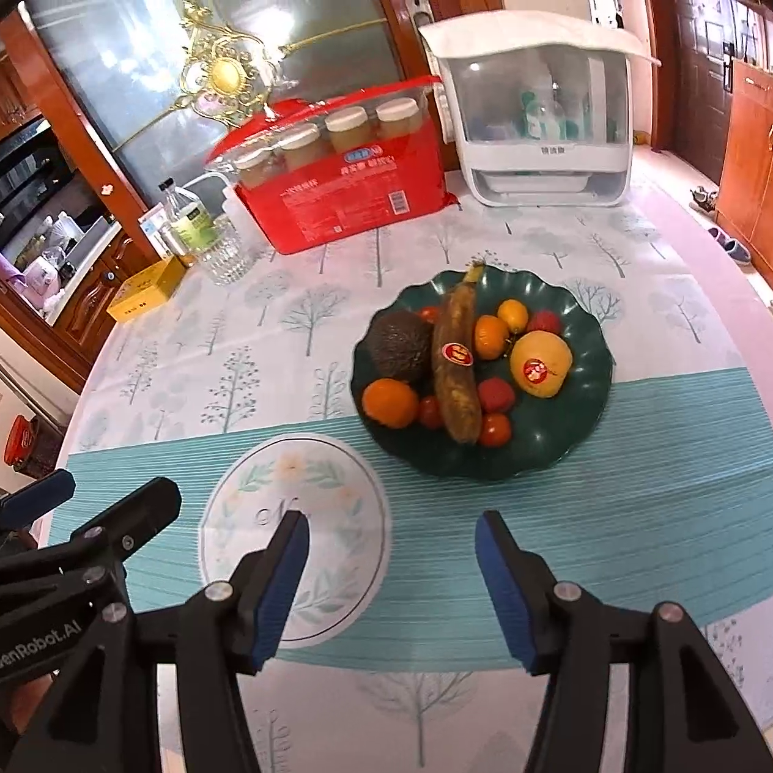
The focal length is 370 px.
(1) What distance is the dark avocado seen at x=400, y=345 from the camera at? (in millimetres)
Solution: 319 millimetres
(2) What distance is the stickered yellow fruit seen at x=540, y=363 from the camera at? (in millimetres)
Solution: 277 millimetres
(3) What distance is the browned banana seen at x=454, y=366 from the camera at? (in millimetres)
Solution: 296 millimetres
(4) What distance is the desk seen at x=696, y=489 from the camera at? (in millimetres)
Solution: 235 millimetres
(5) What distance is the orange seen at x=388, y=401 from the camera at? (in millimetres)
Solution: 301 millimetres
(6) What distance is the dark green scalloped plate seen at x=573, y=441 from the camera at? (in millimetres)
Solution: 263 millimetres
